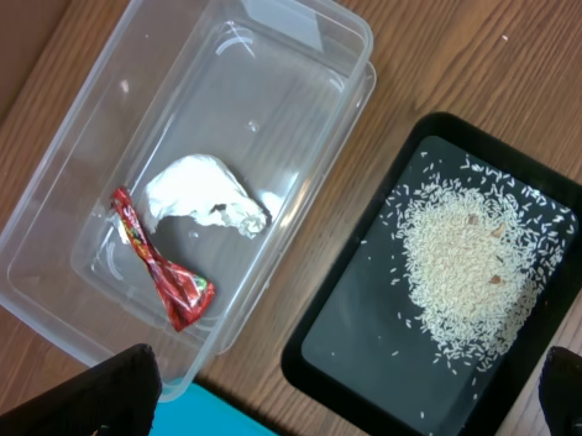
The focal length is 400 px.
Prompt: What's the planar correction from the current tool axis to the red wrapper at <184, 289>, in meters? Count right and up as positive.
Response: -0.154, -0.143

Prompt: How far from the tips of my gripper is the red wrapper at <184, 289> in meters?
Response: 0.320

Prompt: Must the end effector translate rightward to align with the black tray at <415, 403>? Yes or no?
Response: Yes.

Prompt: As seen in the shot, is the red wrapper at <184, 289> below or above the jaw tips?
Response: Above.

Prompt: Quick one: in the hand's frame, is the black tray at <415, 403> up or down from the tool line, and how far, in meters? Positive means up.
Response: -0.239

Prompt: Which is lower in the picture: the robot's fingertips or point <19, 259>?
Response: The robot's fingertips.

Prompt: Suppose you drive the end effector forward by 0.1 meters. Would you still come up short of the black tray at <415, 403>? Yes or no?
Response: Yes.

